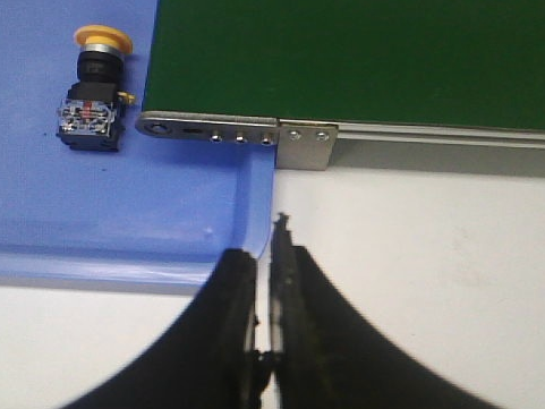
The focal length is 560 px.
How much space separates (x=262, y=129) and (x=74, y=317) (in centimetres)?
15.8

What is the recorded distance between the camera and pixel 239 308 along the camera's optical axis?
102 millimetres

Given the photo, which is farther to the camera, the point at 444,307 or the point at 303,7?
the point at 444,307

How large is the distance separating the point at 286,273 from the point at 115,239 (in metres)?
0.265

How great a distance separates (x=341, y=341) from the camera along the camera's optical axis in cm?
8.2

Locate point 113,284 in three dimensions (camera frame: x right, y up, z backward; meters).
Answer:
(-0.095, -0.048, -0.341)

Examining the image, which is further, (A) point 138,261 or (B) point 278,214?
(B) point 278,214

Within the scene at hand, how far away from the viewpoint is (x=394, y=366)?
7.4cm

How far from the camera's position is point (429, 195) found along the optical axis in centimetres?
36.9

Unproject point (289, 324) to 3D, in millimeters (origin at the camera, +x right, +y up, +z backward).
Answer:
(3, -20, -96)

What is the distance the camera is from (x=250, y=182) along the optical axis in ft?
1.102

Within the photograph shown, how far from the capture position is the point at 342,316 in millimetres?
91

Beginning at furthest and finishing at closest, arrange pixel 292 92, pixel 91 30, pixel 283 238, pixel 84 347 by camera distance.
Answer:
1. pixel 91 30
2. pixel 84 347
3. pixel 292 92
4. pixel 283 238

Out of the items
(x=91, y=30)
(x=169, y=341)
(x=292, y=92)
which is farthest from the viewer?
(x=91, y=30)

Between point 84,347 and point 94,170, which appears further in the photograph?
point 94,170

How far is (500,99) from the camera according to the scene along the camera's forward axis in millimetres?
310

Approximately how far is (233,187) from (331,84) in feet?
0.319

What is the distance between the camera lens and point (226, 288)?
0.106 meters

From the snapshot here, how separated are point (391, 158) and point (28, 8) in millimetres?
285

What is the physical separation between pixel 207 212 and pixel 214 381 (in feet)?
0.933

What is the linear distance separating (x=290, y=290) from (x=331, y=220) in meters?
0.264

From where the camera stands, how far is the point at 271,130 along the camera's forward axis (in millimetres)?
308

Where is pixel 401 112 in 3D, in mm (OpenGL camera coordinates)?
(72, 51, -309)
